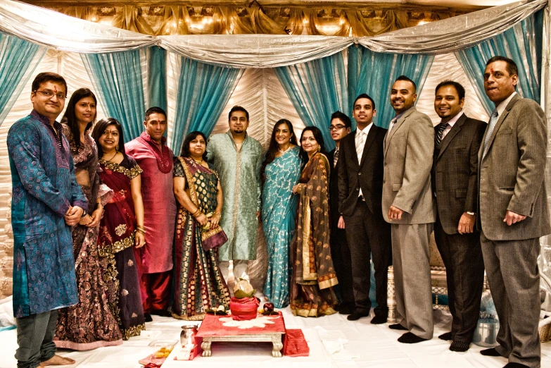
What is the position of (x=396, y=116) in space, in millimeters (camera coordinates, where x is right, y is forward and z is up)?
(883, 3275, 490)

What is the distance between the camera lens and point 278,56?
417 centimetres

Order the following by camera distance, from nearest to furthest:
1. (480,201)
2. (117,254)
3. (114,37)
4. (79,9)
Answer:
(480,201) → (117,254) → (114,37) → (79,9)

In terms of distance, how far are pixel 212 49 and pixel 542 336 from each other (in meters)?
3.42

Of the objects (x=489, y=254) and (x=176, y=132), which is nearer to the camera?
(x=489, y=254)

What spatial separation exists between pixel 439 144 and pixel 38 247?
2415 mm

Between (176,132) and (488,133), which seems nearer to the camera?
(488,133)

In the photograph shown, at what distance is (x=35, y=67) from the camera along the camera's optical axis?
3.50 m

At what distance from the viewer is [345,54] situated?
4457 mm

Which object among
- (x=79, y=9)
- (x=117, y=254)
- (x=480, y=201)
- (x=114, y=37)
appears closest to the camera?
(x=480, y=201)

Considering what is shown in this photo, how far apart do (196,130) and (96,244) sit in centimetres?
165

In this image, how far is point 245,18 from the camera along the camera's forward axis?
465 cm

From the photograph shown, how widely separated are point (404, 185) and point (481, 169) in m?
0.52

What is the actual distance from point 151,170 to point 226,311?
4.63 feet

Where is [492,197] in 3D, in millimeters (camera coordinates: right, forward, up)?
(1210, 2500, -76)

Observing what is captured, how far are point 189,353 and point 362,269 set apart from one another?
5.38ft

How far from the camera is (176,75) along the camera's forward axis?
434 centimetres

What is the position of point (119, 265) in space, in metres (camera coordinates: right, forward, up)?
(-1.06, 3.05, -0.55)

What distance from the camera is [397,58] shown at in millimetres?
4211

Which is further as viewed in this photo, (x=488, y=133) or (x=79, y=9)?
(x=79, y=9)

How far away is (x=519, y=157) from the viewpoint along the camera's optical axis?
2441 mm

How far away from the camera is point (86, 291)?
279 centimetres

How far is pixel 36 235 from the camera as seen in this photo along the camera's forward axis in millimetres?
2172
